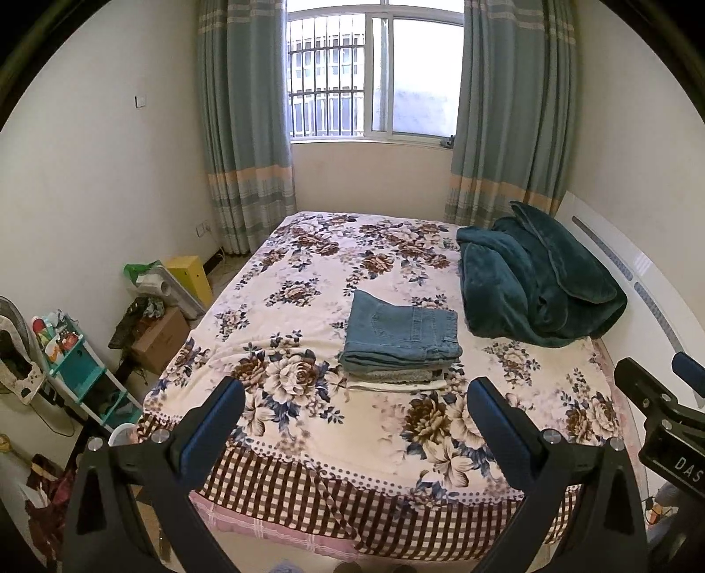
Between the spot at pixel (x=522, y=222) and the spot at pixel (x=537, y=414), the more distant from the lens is the spot at pixel (x=522, y=222).
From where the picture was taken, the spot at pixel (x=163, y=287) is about 48 inches away.
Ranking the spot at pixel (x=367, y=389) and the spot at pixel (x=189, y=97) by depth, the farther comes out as the spot at pixel (x=189, y=97).
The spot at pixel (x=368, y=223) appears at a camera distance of 60 inches.
